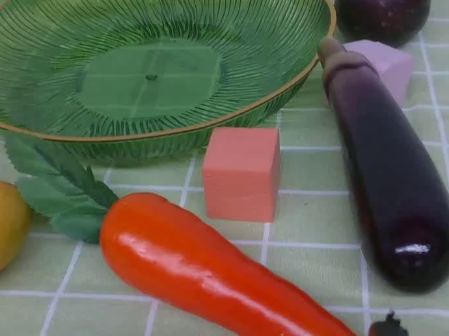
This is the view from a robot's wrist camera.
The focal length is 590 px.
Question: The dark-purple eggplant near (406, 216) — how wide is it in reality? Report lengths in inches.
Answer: Approx. 1.5 inches.

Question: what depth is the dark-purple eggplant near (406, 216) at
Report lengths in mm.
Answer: Approx. 248 millimetres.

